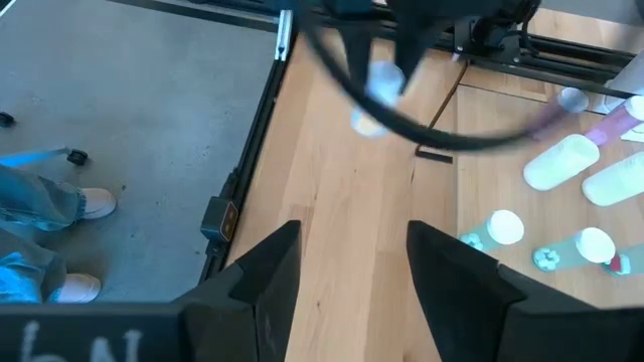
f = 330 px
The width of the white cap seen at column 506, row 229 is 0.028 m.
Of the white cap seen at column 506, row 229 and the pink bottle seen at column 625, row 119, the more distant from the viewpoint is the pink bottle.
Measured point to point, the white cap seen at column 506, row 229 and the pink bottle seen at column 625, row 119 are 0.209 m apart.
